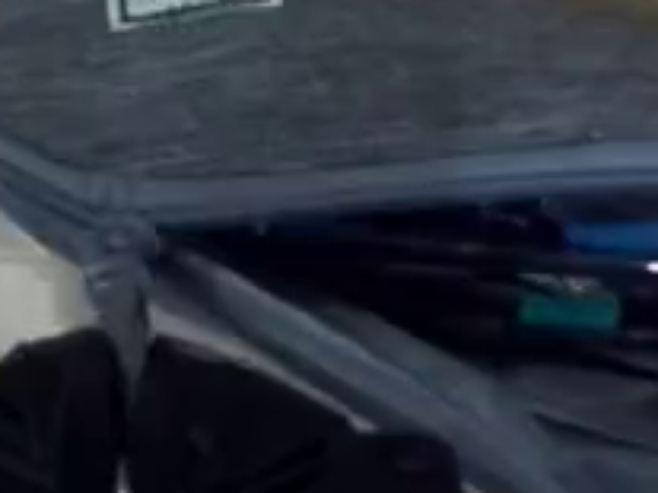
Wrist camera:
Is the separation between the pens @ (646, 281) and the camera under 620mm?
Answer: Yep.
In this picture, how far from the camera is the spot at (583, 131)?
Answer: Approximately 22.8cm.
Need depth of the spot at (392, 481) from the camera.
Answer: Approximately 13.6cm.
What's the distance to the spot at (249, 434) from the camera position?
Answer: Approximately 14.5cm.
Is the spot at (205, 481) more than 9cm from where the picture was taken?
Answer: Yep.
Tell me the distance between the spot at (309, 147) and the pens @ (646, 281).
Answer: Approximately 9.8cm.
